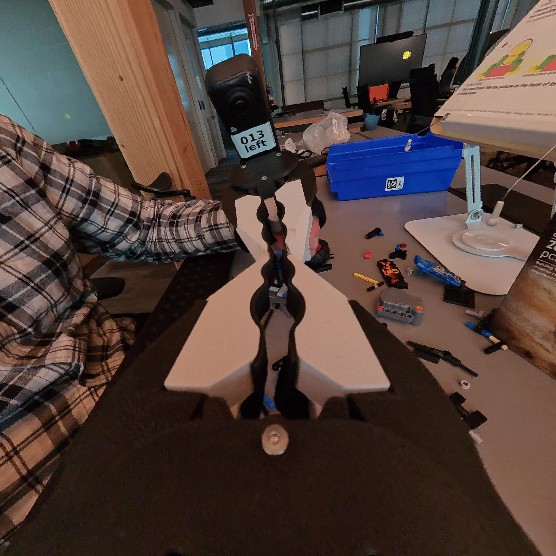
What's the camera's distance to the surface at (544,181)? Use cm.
Approximately 171.5 cm.
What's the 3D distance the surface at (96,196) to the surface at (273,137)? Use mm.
Approximately 299 mm.
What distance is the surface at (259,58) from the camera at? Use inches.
Approximately 160.3 in.
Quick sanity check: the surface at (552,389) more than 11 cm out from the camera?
Yes.
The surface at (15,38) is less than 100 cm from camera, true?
No.
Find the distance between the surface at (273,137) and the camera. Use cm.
Approximately 23.4 cm.
